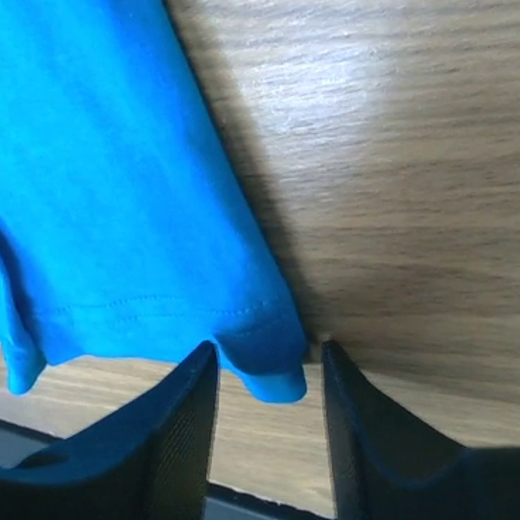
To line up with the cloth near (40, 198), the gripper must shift left.
